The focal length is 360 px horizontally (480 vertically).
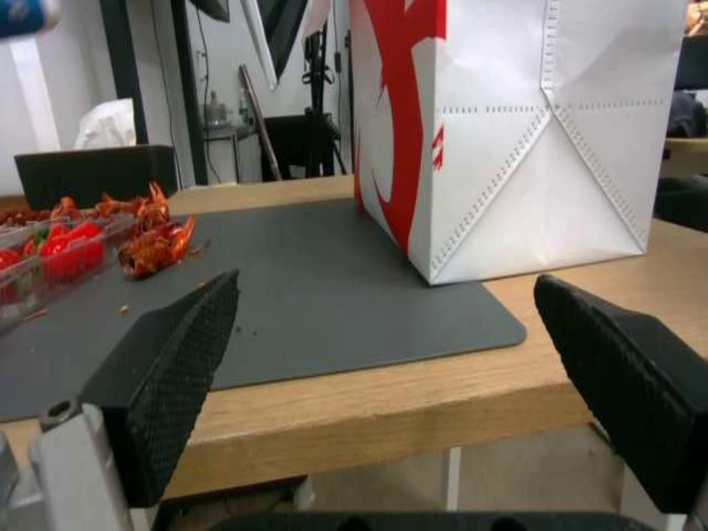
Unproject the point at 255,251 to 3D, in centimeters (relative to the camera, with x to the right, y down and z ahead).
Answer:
(-10.4, -1.2, 37.1)

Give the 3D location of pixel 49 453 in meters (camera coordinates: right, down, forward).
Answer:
(-0.053, 0.024, 0.061)

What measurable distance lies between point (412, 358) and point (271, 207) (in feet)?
1.342

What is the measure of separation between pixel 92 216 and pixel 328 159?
214.4 centimetres

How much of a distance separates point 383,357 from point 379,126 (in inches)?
7.76

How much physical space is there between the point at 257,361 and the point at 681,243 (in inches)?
13.89

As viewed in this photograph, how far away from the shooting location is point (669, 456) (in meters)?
0.072

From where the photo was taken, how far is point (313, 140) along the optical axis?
2429 mm

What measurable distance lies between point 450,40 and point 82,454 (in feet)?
0.787

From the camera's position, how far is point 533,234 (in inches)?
10.69

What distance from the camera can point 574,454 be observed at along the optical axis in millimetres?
1166

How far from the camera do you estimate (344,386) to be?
17.8 cm

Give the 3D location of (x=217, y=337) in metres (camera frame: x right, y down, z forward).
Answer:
(-0.041, 0.016, 0.105)

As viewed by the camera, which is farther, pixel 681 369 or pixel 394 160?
pixel 394 160

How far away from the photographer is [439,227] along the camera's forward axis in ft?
0.837

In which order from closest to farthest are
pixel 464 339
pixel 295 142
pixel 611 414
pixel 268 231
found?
pixel 611 414 < pixel 464 339 < pixel 268 231 < pixel 295 142

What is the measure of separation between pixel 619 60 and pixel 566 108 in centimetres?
4.7

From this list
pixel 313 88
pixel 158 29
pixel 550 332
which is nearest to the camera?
pixel 550 332

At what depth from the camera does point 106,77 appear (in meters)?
0.886

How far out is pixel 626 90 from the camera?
0.263 m

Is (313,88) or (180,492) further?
(313,88)

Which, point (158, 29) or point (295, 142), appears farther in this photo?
point (295, 142)

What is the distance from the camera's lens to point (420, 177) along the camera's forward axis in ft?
0.860
